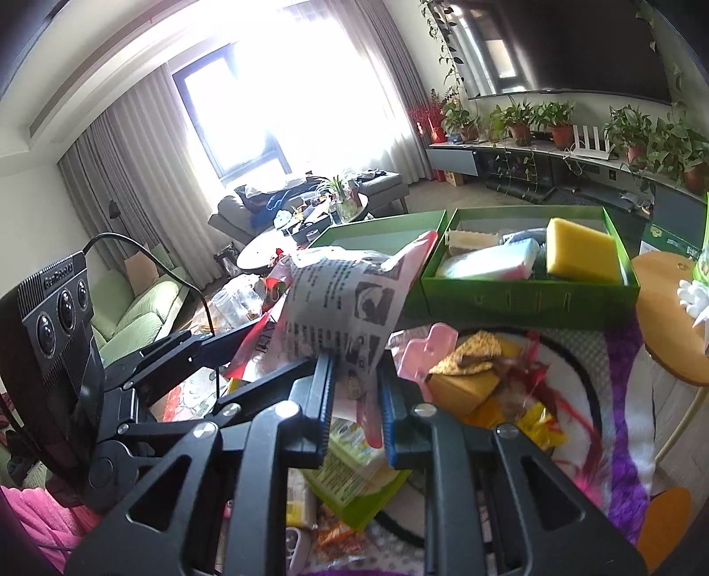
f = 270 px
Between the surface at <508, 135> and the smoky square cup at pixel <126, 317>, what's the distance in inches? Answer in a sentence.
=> This photo doesn't show any smoky square cup.
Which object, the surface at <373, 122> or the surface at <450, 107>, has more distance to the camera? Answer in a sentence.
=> Comparing the surface at <450, 107> and the surface at <373, 122>, the more distant object is the surface at <373, 122>.
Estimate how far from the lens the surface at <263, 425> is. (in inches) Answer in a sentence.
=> The distance from the camera to the surface at <263, 425> comes out to 2.6 inches.
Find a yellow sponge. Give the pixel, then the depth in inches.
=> <581, 251>, 8.5 inches
